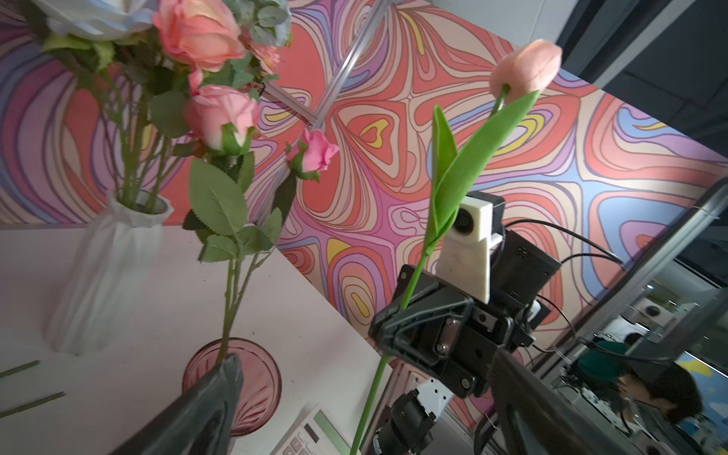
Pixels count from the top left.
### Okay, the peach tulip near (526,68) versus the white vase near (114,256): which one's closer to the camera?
the peach tulip

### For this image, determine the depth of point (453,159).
17.5 cm

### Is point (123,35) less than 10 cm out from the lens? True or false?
false

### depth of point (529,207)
72.2 cm

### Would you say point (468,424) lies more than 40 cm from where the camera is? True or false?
true

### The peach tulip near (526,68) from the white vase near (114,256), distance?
48.1 cm

